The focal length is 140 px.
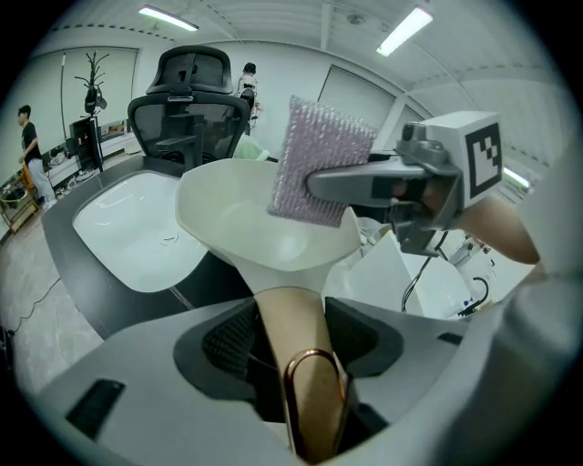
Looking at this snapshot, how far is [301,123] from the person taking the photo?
4.05 inches

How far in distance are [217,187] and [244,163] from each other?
0.311 ft

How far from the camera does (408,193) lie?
0.093 m

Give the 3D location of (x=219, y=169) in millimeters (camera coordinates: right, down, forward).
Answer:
(-148, -130, 255)

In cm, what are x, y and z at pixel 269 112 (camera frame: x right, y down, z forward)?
(-47.0, -263.9, 244.9)

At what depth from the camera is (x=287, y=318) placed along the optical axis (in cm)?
7.8

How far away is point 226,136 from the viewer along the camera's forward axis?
50.2cm

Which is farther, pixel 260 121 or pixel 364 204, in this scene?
pixel 260 121

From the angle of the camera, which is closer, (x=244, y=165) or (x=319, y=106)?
(x=319, y=106)

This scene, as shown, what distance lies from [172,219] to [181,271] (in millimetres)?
179

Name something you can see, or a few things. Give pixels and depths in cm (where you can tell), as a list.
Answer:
- pan [236,223]
- handle [290,308]: 8.3 cm

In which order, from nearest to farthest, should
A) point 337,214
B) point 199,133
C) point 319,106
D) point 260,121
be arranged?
point 319,106 < point 337,214 < point 199,133 < point 260,121

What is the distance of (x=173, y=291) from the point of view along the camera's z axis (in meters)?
0.146

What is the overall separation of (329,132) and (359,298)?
128.7cm

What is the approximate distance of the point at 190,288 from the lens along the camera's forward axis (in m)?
0.160

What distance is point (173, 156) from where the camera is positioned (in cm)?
46.4

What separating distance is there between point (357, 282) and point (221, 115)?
1499mm

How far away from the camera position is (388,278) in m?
0.814
